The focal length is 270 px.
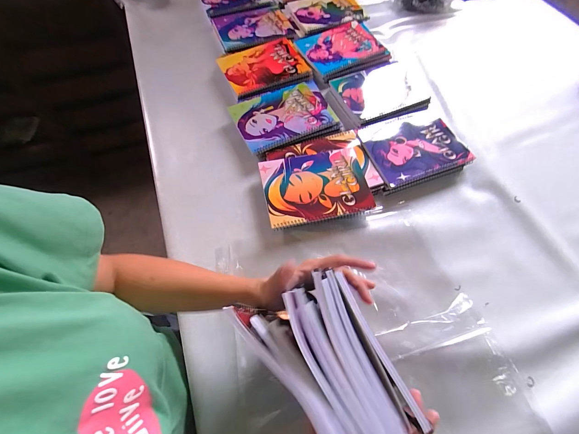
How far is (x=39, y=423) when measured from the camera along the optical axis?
159 millimetres

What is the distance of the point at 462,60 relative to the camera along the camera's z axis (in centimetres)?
83.7

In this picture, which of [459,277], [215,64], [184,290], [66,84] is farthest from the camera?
[66,84]

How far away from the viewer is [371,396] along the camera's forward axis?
23.4 centimetres

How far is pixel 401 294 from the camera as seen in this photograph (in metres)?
0.461

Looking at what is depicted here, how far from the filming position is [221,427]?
373mm

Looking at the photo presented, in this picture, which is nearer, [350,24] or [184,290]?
[184,290]

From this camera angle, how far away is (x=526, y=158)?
1.907 ft

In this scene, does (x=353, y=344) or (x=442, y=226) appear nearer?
(x=353, y=344)

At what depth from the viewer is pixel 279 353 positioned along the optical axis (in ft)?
0.818

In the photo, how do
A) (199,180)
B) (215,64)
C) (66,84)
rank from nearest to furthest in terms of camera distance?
(199,180) → (215,64) → (66,84)

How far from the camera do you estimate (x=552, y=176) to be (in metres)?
0.560

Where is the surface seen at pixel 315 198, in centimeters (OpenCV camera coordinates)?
(4.8, -3.4, 51.1)

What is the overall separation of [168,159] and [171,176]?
0.175 feet

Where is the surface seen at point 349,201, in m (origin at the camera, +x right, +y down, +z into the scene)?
(0.113, -0.029, 0.513)

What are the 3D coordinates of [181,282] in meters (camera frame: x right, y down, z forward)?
(-0.132, 0.081, 0.338)

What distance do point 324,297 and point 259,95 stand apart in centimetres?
51.7

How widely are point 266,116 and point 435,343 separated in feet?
1.741

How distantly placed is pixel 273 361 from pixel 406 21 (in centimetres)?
95.9

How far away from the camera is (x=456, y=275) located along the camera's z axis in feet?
1.550

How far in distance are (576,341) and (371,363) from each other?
16.18 inches

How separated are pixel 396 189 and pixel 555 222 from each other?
0.297m
